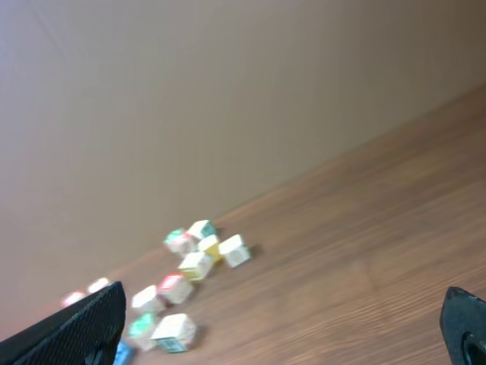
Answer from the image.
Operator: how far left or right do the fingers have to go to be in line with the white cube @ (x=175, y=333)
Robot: 120 millimetres left
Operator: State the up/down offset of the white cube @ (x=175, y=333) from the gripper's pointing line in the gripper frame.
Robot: 230 millimetres down
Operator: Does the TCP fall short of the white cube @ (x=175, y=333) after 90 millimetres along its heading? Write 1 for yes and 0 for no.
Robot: 1
